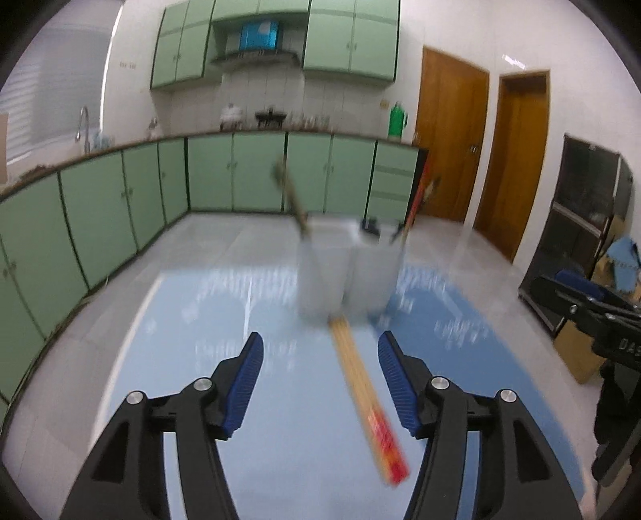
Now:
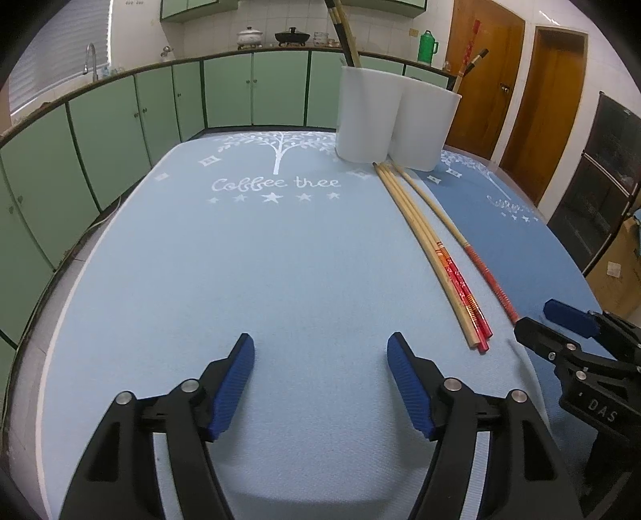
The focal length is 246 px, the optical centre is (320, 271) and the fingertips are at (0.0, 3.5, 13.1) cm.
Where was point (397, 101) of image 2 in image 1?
[346, 265]
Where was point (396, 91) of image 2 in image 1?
[346, 258]
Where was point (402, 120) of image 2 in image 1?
[354, 277]
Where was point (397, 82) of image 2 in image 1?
[346, 250]
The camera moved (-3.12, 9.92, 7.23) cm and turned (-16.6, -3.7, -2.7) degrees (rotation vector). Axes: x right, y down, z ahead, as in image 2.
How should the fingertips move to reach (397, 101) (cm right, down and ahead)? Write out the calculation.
In image 1: (346, 265)
Lens distortion: too large to triangulate
Depth by eye ≈ 21.9 cm
Right of the camera ≈ 8.7 cm
Down from the camera ≈ -19.3 cm
From the fingertips = (right, down, depth) - fingertips = (8.7, -19.3, 21.9) - (0.0, 3.5, 13.1) = (8.7, -22.8, 8.8) cm
Between the fingers? no
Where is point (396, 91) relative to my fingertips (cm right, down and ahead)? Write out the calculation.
In image 1: (346, 258)
Lens distortion: too large to triangulate
Depth by eye ≈ 20.8 cm
Right of the camera ≈ 8.5 cm
Down from the camera ≈ -20.0 cm
From the fingertips = (right, down, depth) - fingertips = (8.5, -20.0, 20.8) - (0.0, 3.5, 13.1) = (8.5, -23.5, 7.7) cm
Between the fingers? no
